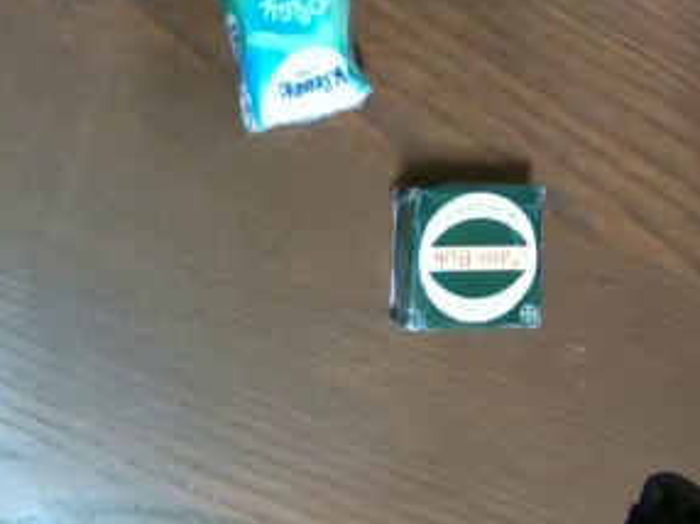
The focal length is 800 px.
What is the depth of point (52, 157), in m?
0.335
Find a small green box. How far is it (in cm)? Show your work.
Pixel: (468, 226)
Endpoints: (391, 255), (540, 259)
Span in pixels = sqrt((540 - 391)^2 + (259 - 255)^2) = 149 px
Physical span ≈ 6.6 cm
Distance = focal length * physical span / span in pixels = 800 * 6.6 / 149 = 35.4 cm
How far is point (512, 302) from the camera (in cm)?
35.0
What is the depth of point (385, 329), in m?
0.366
